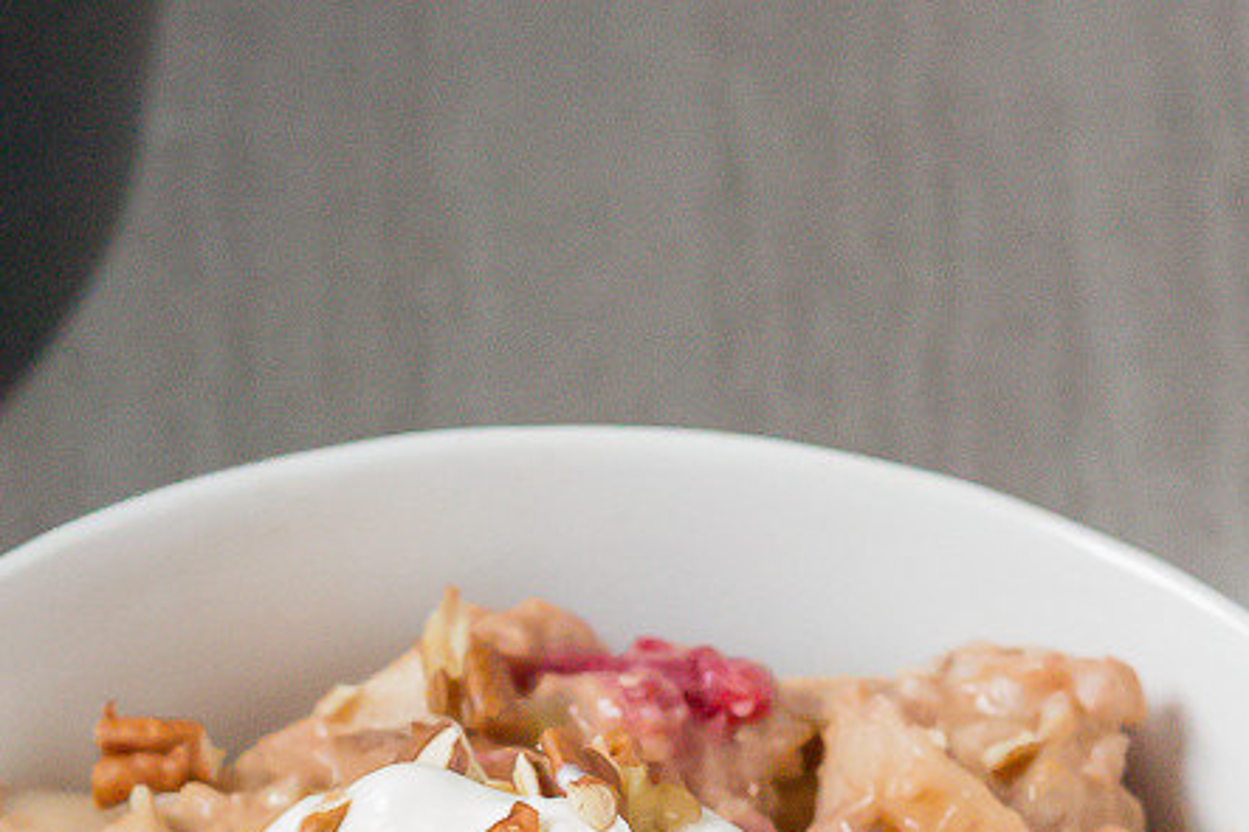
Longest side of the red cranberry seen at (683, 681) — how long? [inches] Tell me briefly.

The length of the red cranberry seen at (683, 681) is about 0.7 inches.

